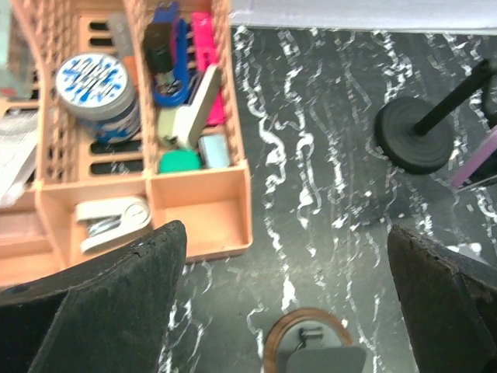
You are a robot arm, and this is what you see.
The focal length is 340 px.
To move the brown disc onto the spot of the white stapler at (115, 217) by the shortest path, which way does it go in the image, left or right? left
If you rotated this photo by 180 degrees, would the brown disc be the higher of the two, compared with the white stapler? yes
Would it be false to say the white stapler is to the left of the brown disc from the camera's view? no
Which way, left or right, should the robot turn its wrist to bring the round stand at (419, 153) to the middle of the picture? right
